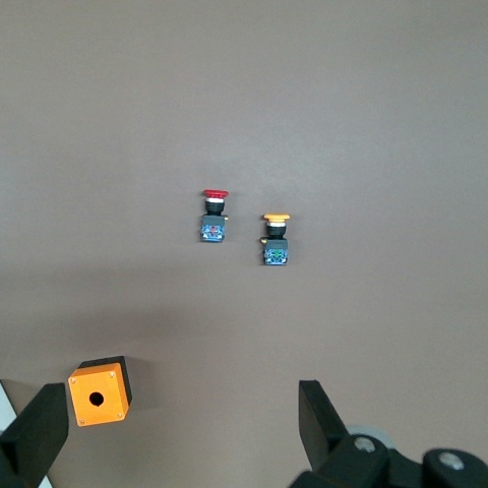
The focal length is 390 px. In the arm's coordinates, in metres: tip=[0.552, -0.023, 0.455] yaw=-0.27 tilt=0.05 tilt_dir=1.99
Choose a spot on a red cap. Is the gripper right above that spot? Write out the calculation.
Red cap: at (214, 193)
Spot straight below the gripper: (209, 261)
Error right in the image ≈ 0.010 m
Error up in the image ≈ 0.104 m
Image right, in the arm's axes = (cos(yaw), sin(yaw)) = (cos(-0.27), sin(-0.27)) = (0.964, -0.267)
Image up, in the arm's axes = (-sin(yaw), cos(yaw)) = (0.267, 0.964)
Move = error right × image right + error up × image up = 0.010 × (0.964, -0.267) + 0.104 × (0.267, 0.964) = (0.037, 0.098) m
Target = tip + move = (0.552, -0.023) + (0.037, 0.098) = (0.589, 0.075) m
Distance to move = √(0.037² + 0.098²) = 0.105 m
Lined up (within 0.02 m)? 0.105 ≥ 0.02, so no
